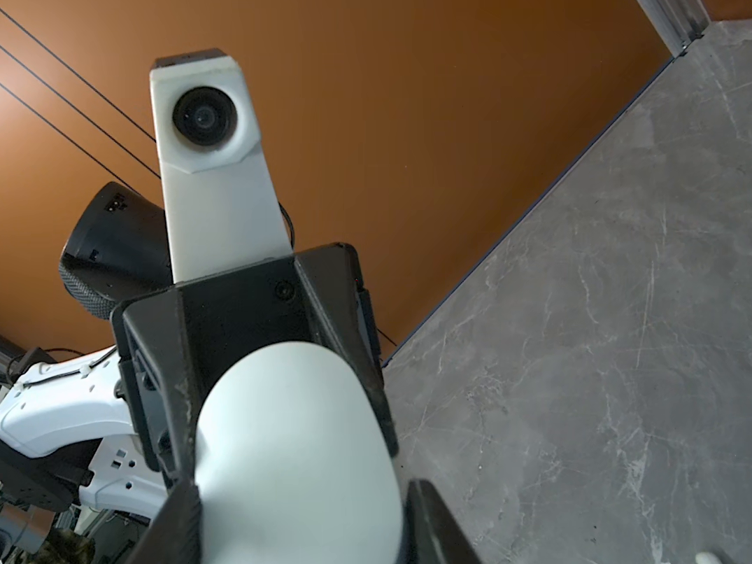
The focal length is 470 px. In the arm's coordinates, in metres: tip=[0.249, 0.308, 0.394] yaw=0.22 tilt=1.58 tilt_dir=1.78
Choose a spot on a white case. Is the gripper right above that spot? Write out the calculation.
White case: at (298, 484)
Where the gripper would land: (301, 504)
Error right in the picture ≈ 0.006 m
Error up in the picture ≈ -0.003 m
Picture right, in the arm's axes = (cos(yaw), sin(yaw)) = (cos(0.22), sin(0.22)) = (0.976, 0.218)
Picture up, in the arm's axes = (-sin(yaw), cos(yaw)) = (-0.218, 0.976)
Move = error right × picture right + error up × picture up = 0.006 × (0.976, 0.218) + (-0.003) × (-0.218, 0.976) = (0.007, -0.002) m
New position = tip + move = (0.249, 0.308) + (0.007, -0.002) = (0.256, 0.306) m
Distance to move = √(0.007² + (-0.002)²) = 0.007 m
Lined up (within 0.02 m)? 0.007 < 0.02, so yes
